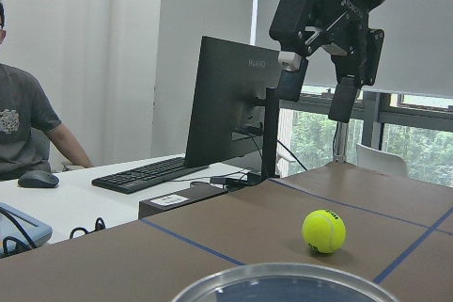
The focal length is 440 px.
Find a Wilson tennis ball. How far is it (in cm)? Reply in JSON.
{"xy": [322, 230], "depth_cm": 67.7}
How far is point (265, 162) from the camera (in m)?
1.23
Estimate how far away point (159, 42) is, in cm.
237.6
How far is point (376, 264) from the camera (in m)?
0.67
